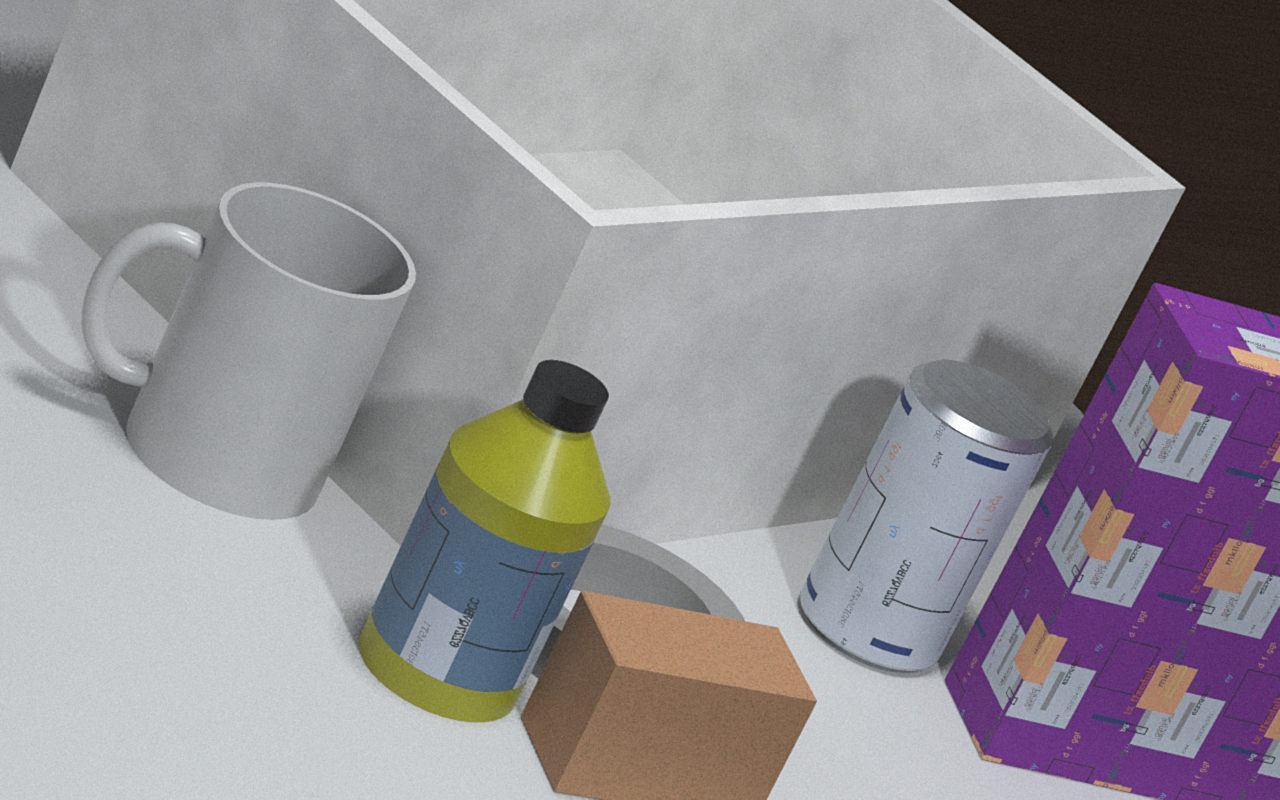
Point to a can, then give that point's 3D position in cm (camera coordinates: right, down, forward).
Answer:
[925,515], at (11.9, 4.8, 195.3)

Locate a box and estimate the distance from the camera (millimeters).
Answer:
(665, 704), 1789 millimeters

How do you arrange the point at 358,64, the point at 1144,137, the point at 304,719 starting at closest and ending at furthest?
1. the point at 304,719
2. the point at 358,64
3. the point at 1144,137

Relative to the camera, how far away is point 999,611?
1.97 meters

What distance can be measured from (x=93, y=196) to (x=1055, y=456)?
0.50 m

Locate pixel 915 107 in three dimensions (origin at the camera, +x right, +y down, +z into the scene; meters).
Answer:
(0.130, -0.138, 2.215)

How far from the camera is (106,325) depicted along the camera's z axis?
188.1 cm

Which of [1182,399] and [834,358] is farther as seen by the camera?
[834,358]

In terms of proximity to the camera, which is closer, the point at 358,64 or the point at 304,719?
the point at 304,719

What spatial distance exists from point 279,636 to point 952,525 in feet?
1.00

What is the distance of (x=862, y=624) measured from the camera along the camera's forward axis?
1978 mm

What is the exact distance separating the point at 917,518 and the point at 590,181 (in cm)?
39.8

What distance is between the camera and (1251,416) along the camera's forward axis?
1.89m

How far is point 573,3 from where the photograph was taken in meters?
2.24

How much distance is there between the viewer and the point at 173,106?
1985mm

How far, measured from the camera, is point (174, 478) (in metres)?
1.88

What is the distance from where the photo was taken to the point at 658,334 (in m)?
1.91

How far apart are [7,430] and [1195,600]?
491 millimetres

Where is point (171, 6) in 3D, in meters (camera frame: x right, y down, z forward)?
(-0.198, -0.166, 1.981)
